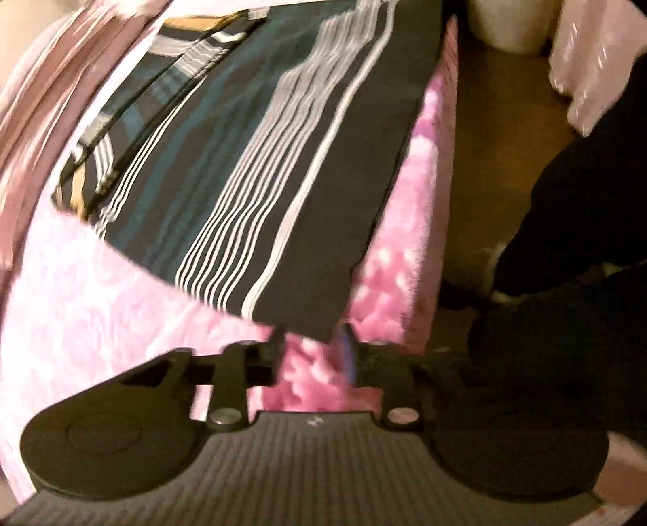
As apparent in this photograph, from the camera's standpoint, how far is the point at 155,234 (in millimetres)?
290

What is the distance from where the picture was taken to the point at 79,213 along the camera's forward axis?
0.342 m

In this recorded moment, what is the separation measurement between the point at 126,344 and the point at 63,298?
0.203 metres

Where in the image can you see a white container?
(509,24)

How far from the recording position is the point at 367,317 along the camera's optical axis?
0.212m

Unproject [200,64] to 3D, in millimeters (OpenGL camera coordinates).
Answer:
(-188, 308, -373)

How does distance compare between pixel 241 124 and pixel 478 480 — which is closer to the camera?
pixel 478 480

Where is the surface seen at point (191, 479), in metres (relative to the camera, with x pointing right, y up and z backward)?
(-0.024, -0.039, -0.041)

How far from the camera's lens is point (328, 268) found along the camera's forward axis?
228 millimetres

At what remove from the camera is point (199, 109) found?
1.091 feet

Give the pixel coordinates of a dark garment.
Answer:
(242, 161)

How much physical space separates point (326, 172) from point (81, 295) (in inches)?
14.10

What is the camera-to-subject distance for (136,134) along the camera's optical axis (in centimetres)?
36.0

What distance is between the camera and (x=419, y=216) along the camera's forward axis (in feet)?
0.739

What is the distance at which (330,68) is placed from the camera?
0.289m

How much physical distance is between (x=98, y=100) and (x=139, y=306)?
0.616m

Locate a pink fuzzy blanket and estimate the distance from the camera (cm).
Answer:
[101,304], 29.8 cm

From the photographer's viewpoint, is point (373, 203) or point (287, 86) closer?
point (373, 203)

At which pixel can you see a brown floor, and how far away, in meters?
(493,141), 0.768 meters

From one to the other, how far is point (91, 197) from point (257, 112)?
275 millimetres
